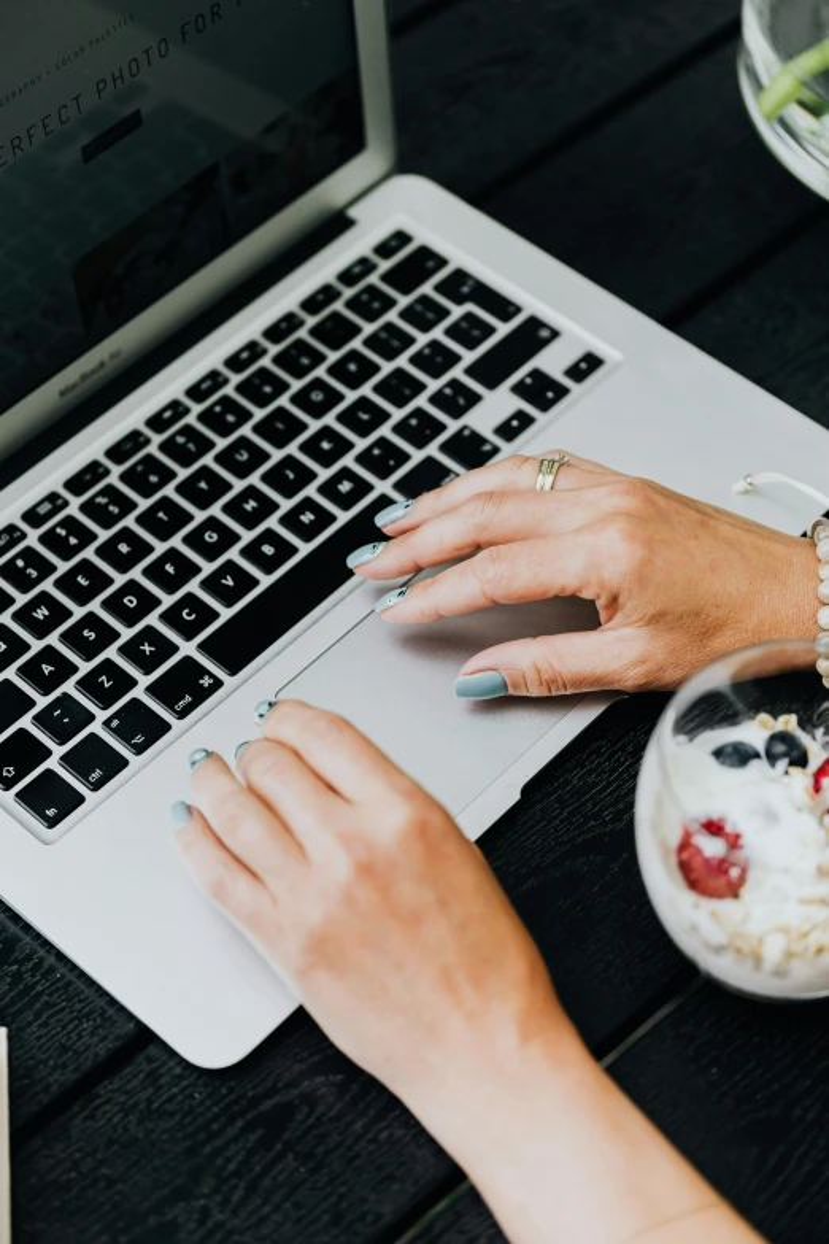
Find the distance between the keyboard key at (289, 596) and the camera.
about 779 mm
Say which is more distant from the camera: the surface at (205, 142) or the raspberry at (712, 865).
the surface at (205, 142)
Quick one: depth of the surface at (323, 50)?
about 834 mm
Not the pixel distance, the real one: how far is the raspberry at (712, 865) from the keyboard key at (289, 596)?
about 194 mm
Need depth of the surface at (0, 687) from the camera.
about 755 mm
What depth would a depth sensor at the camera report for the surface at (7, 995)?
about 719 mm
